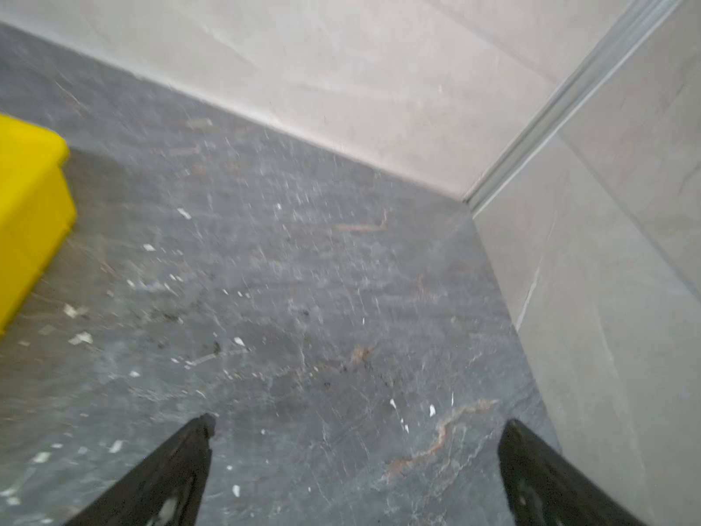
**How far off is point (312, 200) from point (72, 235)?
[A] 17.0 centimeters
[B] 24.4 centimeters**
B

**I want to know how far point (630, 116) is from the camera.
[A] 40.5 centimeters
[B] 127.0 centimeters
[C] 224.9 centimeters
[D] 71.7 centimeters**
A

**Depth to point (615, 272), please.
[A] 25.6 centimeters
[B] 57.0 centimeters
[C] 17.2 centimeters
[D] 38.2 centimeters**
D

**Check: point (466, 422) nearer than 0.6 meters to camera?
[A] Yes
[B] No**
A

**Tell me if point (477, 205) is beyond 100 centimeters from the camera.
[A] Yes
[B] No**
B

